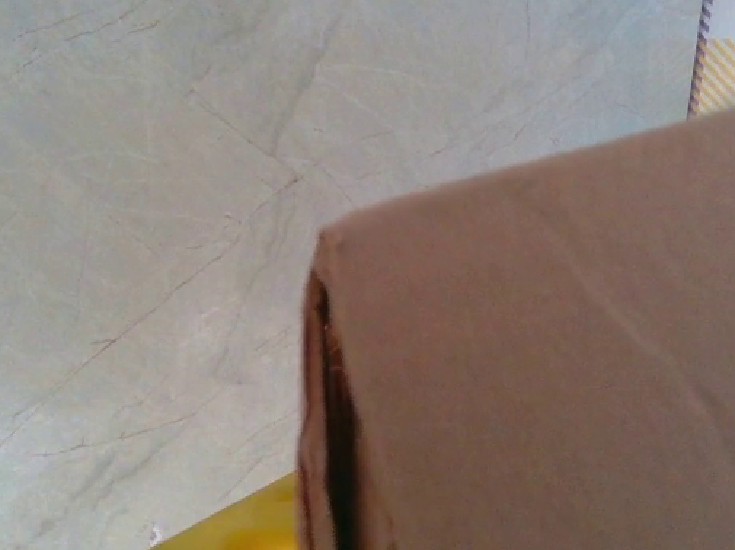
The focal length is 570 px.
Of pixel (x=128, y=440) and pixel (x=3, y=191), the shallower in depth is pixel (x=3, y=191).
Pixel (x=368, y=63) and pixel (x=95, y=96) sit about 4.8 inches from each other.
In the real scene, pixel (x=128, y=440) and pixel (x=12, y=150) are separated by 4.4 inches, point to point.
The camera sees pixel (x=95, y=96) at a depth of 6.9 inches.
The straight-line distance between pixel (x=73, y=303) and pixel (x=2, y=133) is 2.2 inches.
